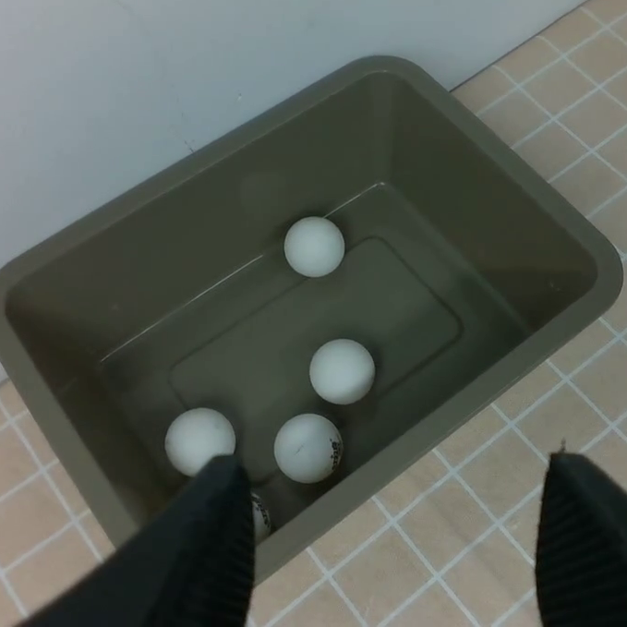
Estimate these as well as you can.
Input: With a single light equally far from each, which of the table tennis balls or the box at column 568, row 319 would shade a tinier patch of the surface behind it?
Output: the table tennis balls
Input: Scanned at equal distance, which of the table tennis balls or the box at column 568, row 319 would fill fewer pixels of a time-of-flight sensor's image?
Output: the table tennis balls
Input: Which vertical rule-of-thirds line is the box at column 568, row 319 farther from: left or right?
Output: left
